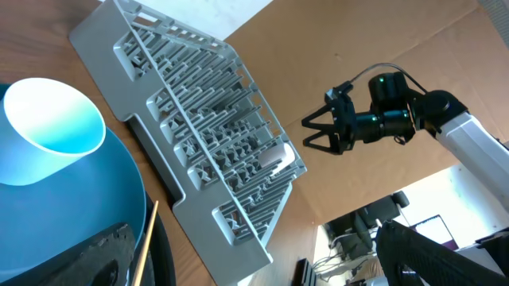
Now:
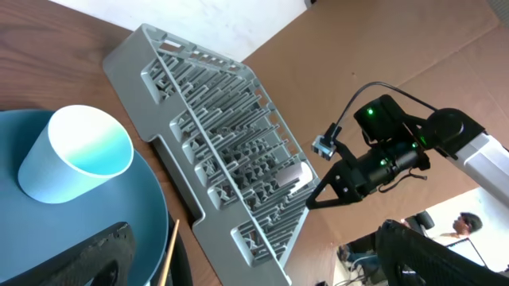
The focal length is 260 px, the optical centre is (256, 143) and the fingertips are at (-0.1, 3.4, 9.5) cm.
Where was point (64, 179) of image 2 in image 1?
[28, 159]
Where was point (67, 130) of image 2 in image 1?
[28, 104]
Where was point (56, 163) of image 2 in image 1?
[17, 141]
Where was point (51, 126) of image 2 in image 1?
[7, 100]
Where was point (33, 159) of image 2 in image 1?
out of view
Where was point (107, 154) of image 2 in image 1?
[76, 131]
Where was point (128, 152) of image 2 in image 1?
[99, 129]
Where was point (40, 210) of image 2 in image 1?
[6, 193]
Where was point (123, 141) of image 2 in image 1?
[93, 118]
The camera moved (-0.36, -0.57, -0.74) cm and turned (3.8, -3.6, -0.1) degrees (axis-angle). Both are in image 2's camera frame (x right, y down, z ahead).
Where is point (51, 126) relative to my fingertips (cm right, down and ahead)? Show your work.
Match in image 1: (7, 100)
Lens distortion: small
With the camera's turn undone = (7, 100) rotated by (-3.8, 3.6, 0.1) degrees = (39, 119)
Parallax in x = 39 - 51 = -12 px
Pixels from centre = 39 - 256 = -217 px
Depth = (focal length · move right - pixels from centre · move ahead) / parallax = (260 · (-0.36) - (-217) · (-0.74)) / (-12) = (-93.6 - 160.58) / (-12) = -254.18 / (-12) = 21.2 cm
Right of the camera ≈ -17.0 cm
Down from the camera ≈ -1.4 cm
Offset = (right, down, depth) - fingertips = (-17.0, -1.4, 21.2) - (-0.1, 3.4, 9.5) = (-16.9, -4.8, 11.7) cm
Between the fingers? no
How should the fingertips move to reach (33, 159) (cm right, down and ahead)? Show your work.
Match in image 1: out of view, so can't triangulate
Depth ≈ 22.4 cm
Right of the camera ≈ -19.5 cm
Down from the camera ≈ 1.4 cm
Offset = (right, down, depth) - fingertips = (-19.5, 1.4, 22.4) - (-0.1, 3.4, 9.5) = (-19.4, -2.0, 12.9) cm
Between the fingers? no
